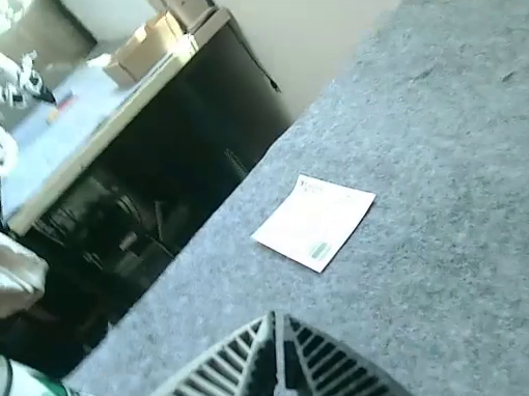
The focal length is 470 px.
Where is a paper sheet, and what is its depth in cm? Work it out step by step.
Location: (312, 223)
Endpoints: (285, 255), (340, 186)
Apparent size = √((340 - 285)² + (255 - 186)²) = 88 px
True size ≈ 6.4 cm
Depth = focal length · true size / apparent size = 470 · 6.4 / 88 = 34.2 cm
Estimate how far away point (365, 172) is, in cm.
32.9
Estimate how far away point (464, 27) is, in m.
0.376
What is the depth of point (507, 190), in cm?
25.3
